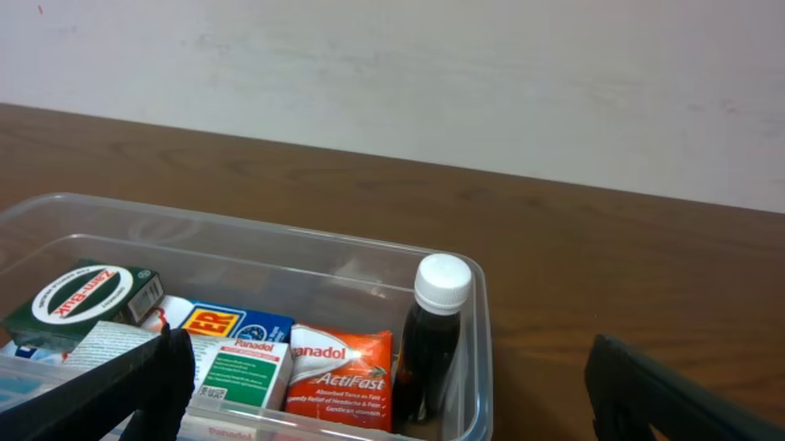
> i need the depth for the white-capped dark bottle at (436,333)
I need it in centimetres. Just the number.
21.6
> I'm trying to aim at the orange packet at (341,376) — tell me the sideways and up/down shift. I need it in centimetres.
left: 2.9 / down: 11.2
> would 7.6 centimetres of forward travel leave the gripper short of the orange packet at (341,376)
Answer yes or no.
Yes.
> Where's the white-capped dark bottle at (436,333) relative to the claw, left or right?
right
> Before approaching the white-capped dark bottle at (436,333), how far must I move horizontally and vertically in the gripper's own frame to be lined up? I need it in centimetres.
right: 2.5 / down: 7.5
